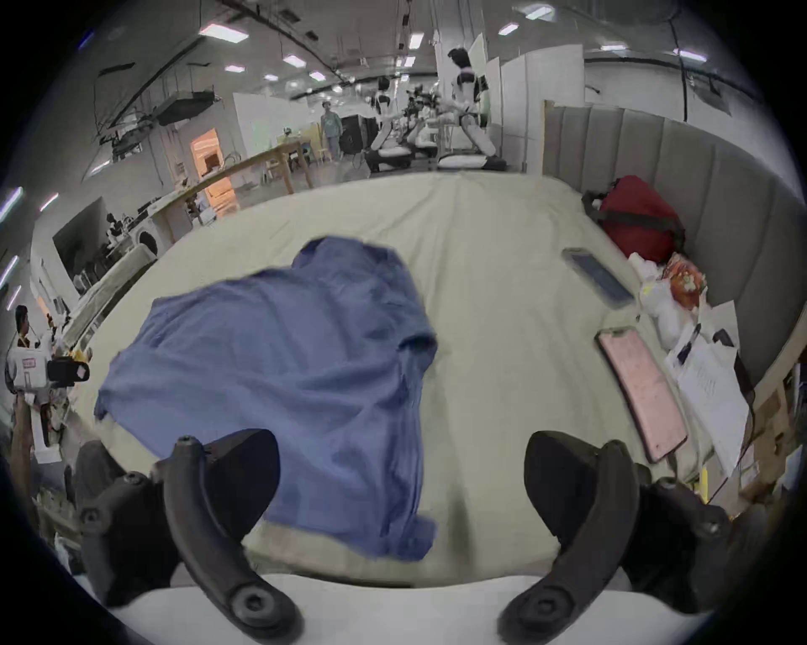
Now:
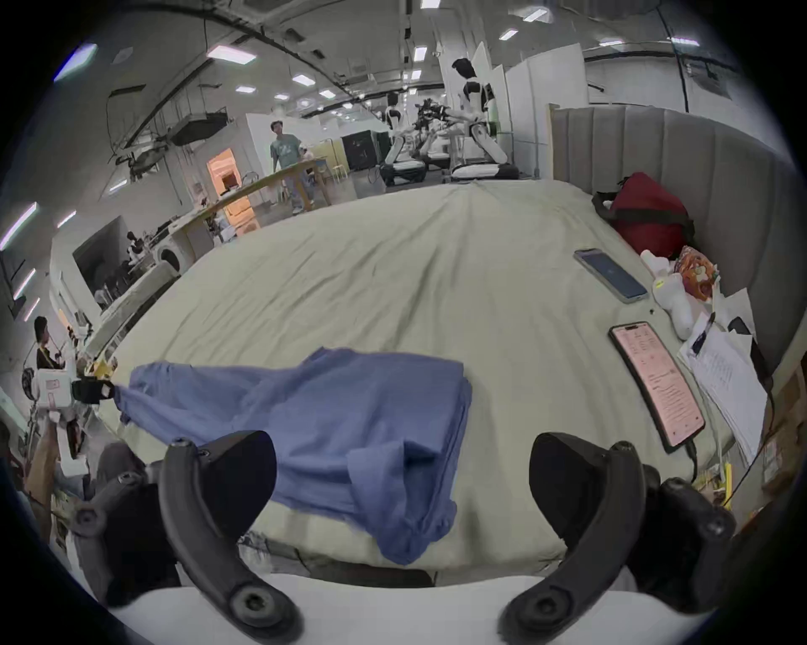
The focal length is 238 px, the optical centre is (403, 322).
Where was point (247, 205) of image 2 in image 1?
[229, 187]
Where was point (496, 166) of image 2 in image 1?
[483, 158]
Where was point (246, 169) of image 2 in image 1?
[230, 150]
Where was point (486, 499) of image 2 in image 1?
[472, 504]
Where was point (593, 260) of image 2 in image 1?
[581, 261]
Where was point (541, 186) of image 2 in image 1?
[529, 181]
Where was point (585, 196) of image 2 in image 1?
[574, 194]
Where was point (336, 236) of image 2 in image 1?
[317, 221]
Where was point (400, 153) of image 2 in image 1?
[387, 139]
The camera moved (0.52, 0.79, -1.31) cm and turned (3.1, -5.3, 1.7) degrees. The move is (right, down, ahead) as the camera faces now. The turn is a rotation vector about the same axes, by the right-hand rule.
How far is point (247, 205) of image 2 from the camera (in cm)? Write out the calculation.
Same point in image 1: (229, 187)
Lens distortion: too large to triangulate
Depth by eye ≈ 579.8 cm
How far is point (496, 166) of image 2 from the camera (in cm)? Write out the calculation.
Same point in image 1: (483, 158)
Lens distortion: too large to triangulate
Depth by eye ≈ 189.9 cm
